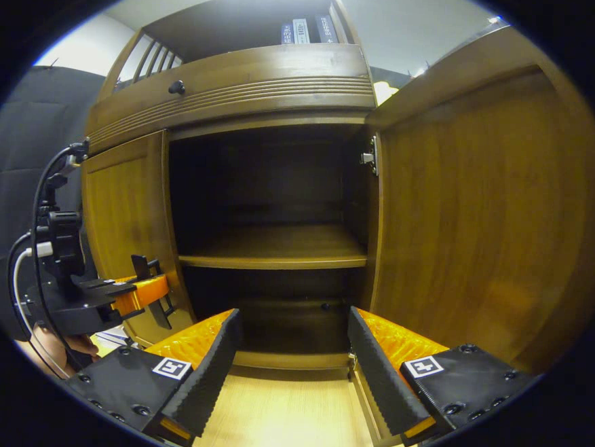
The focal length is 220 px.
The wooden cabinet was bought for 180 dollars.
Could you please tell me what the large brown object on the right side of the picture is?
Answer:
An open wooden cabinet door
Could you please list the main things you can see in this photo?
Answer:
I can see a wooden cabinet with doors, a drawer and shelves, some books on top, black and orange gripper fingers, black and white square markers, cables, and part of a person's hand.
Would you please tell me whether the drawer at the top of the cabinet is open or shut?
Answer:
The drawer is shut.
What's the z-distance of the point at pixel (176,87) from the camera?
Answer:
8.7 inches.
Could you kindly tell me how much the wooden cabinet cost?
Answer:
The wooden cabinet cost 180 dollars.
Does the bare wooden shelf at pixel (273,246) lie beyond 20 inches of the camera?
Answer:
No.
